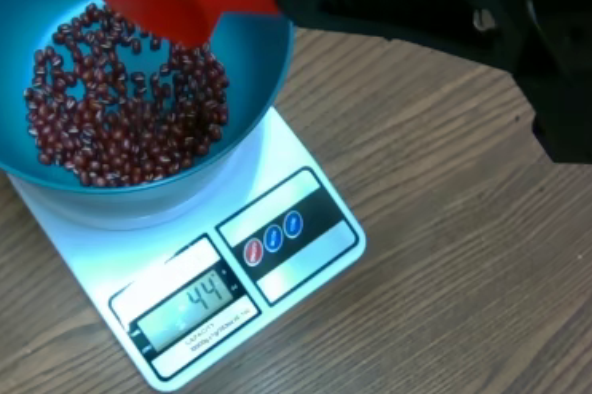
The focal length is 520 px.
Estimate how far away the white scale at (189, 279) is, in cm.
30.3
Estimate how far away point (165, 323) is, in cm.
28.9
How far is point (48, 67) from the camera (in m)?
0.289
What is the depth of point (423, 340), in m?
0.314
